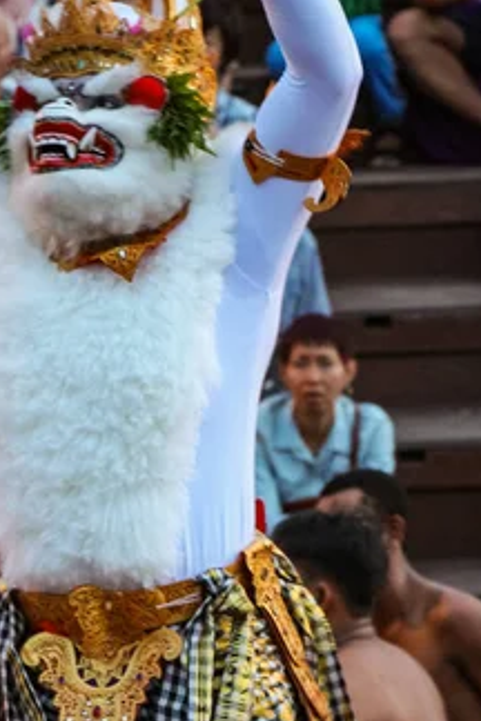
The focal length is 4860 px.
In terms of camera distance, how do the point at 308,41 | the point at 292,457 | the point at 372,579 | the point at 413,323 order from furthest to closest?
the point at 413,323
the point at 292,457
the point at 372,579
the point at 308,41

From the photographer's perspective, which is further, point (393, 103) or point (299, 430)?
point (393, 103)

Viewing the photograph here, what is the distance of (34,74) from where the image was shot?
7.70 meters

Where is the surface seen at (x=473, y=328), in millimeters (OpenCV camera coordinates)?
(829, -115, 17314)

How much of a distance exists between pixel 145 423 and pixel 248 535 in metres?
0.49

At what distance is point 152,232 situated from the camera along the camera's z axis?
7.54 metres

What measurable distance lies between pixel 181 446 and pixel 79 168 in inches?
17.8

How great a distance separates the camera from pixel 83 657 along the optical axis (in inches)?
294

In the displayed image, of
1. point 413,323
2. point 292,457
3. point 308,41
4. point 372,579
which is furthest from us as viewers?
point 413,323

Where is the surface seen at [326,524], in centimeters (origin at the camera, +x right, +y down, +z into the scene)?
(17, 33, 990)

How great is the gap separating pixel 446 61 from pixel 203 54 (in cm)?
1046

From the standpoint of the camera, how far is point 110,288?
749 cm

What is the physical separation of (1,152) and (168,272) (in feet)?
1.35

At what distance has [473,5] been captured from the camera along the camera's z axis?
18.4 metres

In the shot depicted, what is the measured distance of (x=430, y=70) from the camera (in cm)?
1823

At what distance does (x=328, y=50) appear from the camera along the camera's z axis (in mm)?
7282

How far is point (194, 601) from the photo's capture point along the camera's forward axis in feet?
24.6

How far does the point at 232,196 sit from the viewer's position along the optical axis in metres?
7.63

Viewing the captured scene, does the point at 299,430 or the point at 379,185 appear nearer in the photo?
the point at 299,430

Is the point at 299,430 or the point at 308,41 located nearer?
the point at 308,41

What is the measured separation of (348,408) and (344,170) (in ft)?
23.9

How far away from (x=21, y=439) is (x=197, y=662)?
1.44 feet

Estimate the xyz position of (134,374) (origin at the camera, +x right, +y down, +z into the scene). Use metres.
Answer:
(-0.16, 0.02, 7.35)
